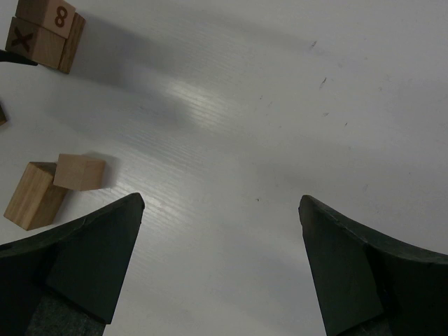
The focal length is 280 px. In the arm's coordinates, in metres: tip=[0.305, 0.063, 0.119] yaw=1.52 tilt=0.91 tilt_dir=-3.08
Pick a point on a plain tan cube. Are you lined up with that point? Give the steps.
Plain tan cube: at (78, 171)
Where the gripper would land if lowered straight down: (241, 189)
Offset right in the picture ≈ -0.146 m
Offset up in the picture ≈ 0.016 m
Picture right, in the arm's axes = (cos(yaw), sin(yaw)) = (cos(1.52), sin(1.52)) = (0.051, 0.999)
Picture up, in the arm's axes = (-sin(yaw), cos(yaw)) = (-0.999, 0.051)
Move = offset right * picture right + offset up * picture up = -0.146 * (0.051, 0.999) + 0.016 * (-0.999, 0.051) = (-0.023, -0.145) m
Goal = tip + move = (0.305, 0.063) + (-0.023, -0.145) = (0.282, -0.082) m
Length of the move = sqrt((-0.023)^2 + (-0.145)^2) = 0.147 m
Lined up (within 0.02 m)? 0.147 >= 0.02, so no
